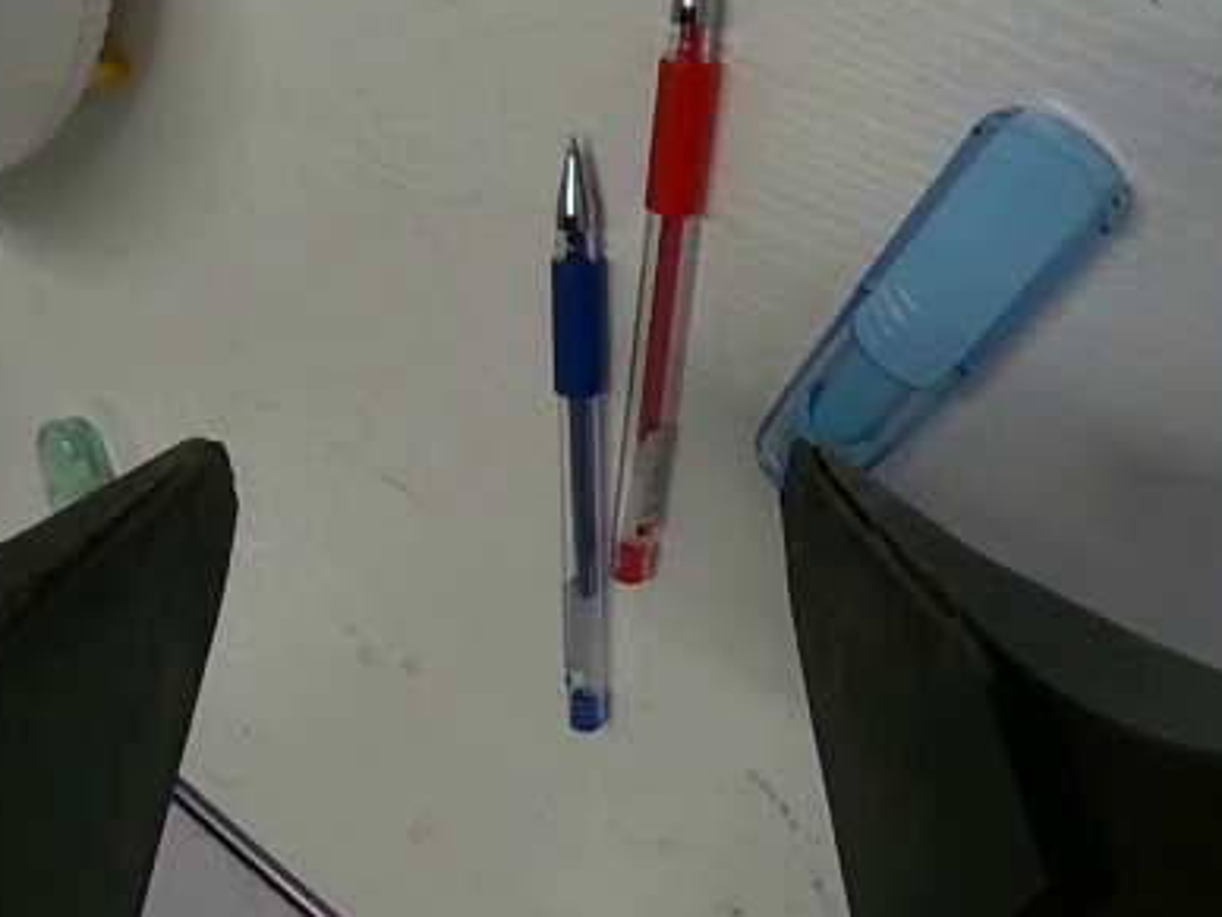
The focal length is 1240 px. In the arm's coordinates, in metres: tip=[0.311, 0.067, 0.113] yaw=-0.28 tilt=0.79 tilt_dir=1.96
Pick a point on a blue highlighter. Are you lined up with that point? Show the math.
Blue highlighter: pixel (1031, 196)
Where the gripper would land if it went straight down: (819, 288)
Offset right in the image ≈ 0.039 m
Offset up in the image ≈ 0.024 m
Image right, in the arm's axes = (cos(yaw), sin(yaw)) = (cos(-0.28), sin(-0.28)) = (0.961, -0.276)
Image up, in the arm's axes = (-sin(yaw), cos(yaw)) = (0.276, 0.961)
Move = offset right × image right + offset up × image up = 0.039 × (0.961, -0.276) + 0.024 × (0.276, 0.961) = (0.044, 0.012) m
New position = tip + move = (0.311, 0.067) + (0.044, 0.012) = (0.355, 0.079) m
Distance to move = √(0.044² + 0.012²) = 0.046 m
Lined up (within 0.02 m)? 0.046 ≥ 0.02, so no
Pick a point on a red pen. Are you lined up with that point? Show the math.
Red pen: pixel (688, 77)
Where the gripper would land if it went straight down: (819, 288)
Offset right in the image ≈ -0.025 m
Offset up in the image ≈ 0.039 m
Image right, in the arm's axes = (cos(yaw), sin(yaw)) = (cos(-0.28), sin(-0.28)) = (0.961, -0.276)
Image up, in the arm's axes = (-sin(yaw), cos(yaw)) = (0.276, 0.961)
Move = offset right × image right + offset up × image up = -0.025 × (0.961, -0.276) + 0.039 × (0.276, 0.961) = (-0.013, 0.044) m
New position = tip + move = (0.311, 0.067) + (-0.013, 0.044) = (0.298, 0.111) m
Distance to move = √((-0.013)² + 0.044²) = 0.046 m
Lined up (within 0.02 m)? 0.046 ≥ 0.02, so no
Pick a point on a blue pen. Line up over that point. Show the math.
Blue pen: pixel (574, 259)
Where the gripper would land if it went straight down: (819, 288)
Offset right in the image ≈ -0.050 m
Offset up in the image ≈ 0.000 m
Image right, in the arm's axes = (cos(yaw), sin(yaw)) = (cos(-0.28), sin(-0.28)) = (0.961, -0.276)
Image up, in the arm's axes = (-sin(yaw), cos(yaw)) = (0.276, 0.961)
Move = offset right × image right + offset up × image up = -0.050 × (0.961, -0.276) + 0.000 × (0.276, 0.961) = (-0.048, 0.014) m
New position = tip + move = (0.311, 0.067) + (-0.048, 0.014) = (0.263, 0.081) m
Distance to move = √((-0.048)² + 0.014²) = 0.050 m
Lined up already (within 0.02 m)? 0.050 ≥ 0.02, so no
